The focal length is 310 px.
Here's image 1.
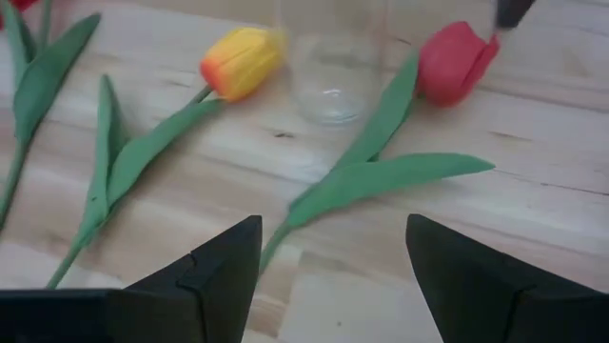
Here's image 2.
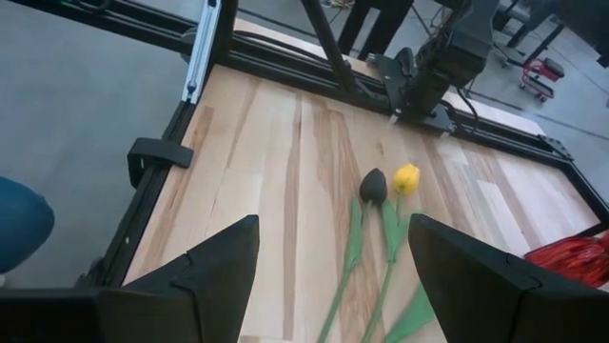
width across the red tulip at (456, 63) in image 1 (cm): 3.2
